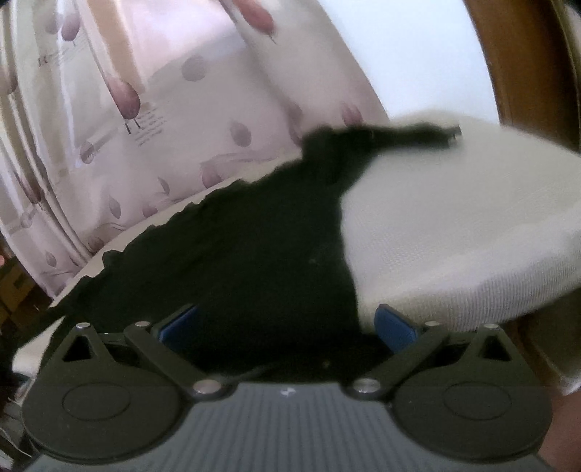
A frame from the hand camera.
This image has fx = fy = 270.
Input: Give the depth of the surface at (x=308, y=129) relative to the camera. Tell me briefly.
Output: About 26.5 inches.
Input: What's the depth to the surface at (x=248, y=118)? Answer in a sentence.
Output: Its depth is about 27.0 inches.
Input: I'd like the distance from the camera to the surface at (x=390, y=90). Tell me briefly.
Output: Maybe 24.7 inches.
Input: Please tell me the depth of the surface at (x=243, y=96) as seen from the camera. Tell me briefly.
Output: 25.8 inches from the camera.
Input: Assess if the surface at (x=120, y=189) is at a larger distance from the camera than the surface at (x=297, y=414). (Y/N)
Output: Y.
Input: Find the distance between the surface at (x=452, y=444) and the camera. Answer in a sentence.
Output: That's 1.3 inches.
